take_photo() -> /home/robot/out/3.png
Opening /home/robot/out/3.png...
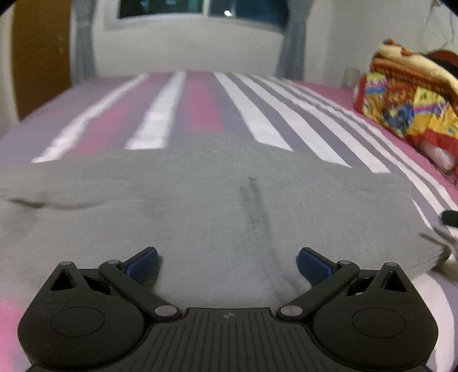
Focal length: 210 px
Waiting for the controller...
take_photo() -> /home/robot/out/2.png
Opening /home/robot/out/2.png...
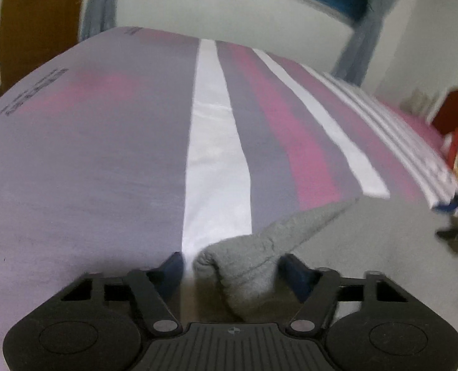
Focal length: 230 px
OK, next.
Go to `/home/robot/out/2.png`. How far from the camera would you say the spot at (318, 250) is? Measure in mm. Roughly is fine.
145mm.
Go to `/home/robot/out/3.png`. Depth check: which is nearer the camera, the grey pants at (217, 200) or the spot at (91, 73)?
The grey pants at (217, 200).
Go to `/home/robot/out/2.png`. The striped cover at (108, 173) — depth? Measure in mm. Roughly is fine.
152mm.
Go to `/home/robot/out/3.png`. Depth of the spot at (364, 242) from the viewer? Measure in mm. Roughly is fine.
176mm.
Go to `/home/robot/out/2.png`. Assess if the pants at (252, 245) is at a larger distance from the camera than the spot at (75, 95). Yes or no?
No.
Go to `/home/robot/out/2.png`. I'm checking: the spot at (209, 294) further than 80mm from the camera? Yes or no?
Yes.
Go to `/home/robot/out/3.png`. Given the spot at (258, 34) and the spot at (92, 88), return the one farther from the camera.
The spot at (258, 34).
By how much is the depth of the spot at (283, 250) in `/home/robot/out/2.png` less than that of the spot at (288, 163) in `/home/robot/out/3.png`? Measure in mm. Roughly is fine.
134mm.
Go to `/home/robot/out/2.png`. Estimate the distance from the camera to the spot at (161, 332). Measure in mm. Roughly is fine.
55mm.
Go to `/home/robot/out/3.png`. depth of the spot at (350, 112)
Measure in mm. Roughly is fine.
650mm.
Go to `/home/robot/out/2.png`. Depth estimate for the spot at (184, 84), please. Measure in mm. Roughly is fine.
301mm.
